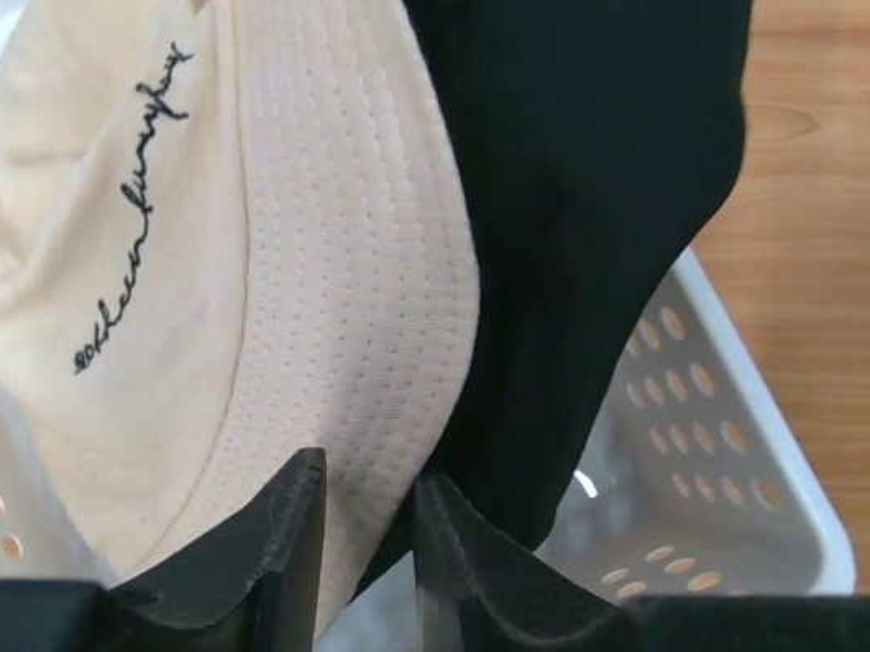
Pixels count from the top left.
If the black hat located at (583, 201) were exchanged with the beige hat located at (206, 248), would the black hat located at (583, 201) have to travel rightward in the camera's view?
no
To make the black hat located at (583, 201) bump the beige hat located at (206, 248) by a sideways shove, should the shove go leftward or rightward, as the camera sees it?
leftward
